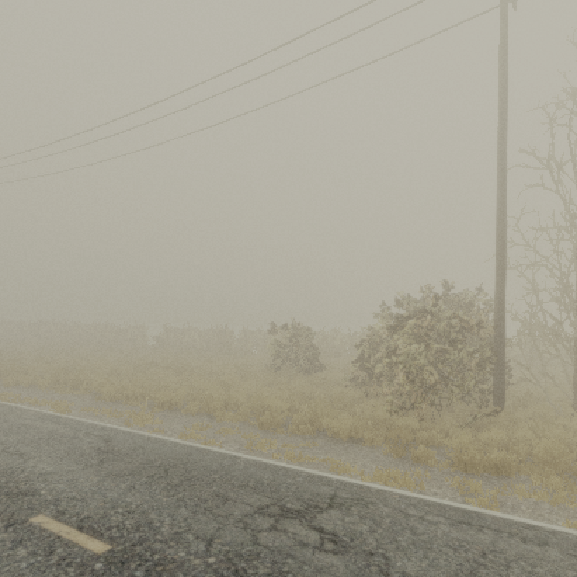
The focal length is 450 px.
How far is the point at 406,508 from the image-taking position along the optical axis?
20.2ft

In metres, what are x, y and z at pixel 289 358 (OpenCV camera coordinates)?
(0.07, 3.05, 18.78)

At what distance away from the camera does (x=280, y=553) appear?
492 centimetres

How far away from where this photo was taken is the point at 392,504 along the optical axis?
6293 mm

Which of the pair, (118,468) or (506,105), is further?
(506,105)

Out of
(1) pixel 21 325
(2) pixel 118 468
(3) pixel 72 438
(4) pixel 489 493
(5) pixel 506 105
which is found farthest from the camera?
(1) pixel 21 325

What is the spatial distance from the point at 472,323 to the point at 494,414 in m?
2.58

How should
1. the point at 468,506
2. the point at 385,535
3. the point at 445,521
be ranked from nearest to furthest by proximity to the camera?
the point at 385,535 < the point at 445,521 < the point at 468,506

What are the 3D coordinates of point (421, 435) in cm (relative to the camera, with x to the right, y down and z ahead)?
(290, 324, 956)

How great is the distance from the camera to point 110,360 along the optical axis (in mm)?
21798

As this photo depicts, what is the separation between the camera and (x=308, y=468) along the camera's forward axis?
815cm

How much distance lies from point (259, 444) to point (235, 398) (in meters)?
4.04

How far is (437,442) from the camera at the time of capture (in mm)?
9447

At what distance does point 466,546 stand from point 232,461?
172 inches

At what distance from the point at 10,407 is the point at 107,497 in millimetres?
7972

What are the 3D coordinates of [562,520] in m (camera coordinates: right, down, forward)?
(3.87, 3.30, 6.13)

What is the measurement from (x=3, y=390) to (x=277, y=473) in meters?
12.9

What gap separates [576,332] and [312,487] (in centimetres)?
842

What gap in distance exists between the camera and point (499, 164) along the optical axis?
12067 mm

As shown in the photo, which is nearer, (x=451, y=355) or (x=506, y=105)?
(x=451, y=355)

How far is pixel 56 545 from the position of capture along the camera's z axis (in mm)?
5111

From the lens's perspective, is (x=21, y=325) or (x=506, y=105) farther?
(x=21, y=325)

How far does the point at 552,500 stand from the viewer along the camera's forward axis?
6632mm
